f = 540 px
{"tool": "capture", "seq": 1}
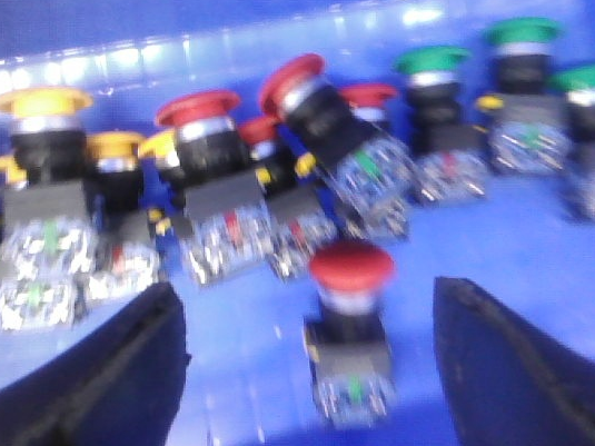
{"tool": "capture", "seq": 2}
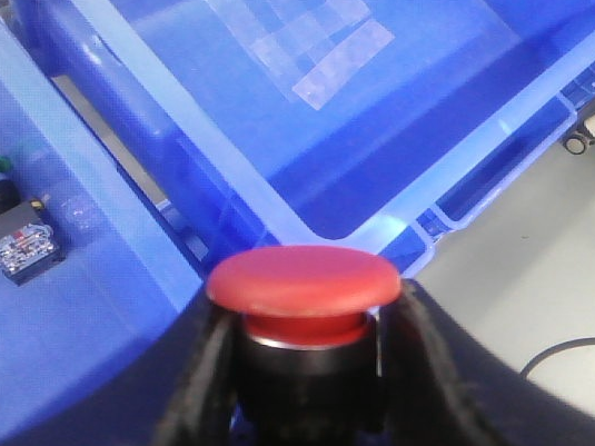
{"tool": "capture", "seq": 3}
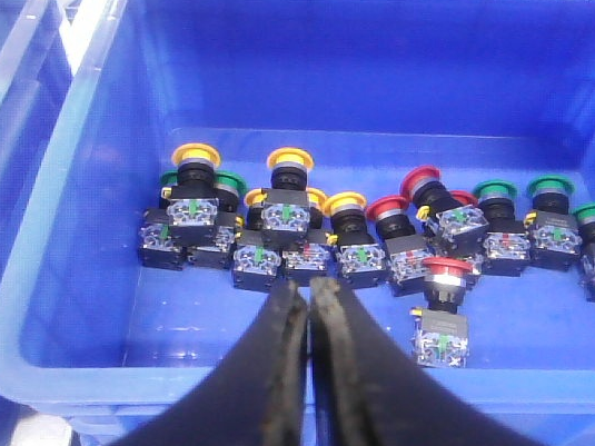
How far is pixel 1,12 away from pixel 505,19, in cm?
40.2
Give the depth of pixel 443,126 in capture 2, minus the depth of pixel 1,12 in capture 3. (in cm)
8.2
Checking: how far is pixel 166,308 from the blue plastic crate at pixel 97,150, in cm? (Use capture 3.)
14.1
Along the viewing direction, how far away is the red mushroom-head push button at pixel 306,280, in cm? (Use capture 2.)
8.6
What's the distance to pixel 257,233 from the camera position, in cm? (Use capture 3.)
43.5
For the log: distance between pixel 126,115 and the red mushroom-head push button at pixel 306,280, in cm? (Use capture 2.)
23.2
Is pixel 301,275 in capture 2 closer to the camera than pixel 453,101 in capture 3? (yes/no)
yes
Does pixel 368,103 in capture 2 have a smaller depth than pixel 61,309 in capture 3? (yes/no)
no
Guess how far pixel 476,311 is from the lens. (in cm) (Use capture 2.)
134.0
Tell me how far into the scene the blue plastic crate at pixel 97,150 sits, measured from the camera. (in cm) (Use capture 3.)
33.6
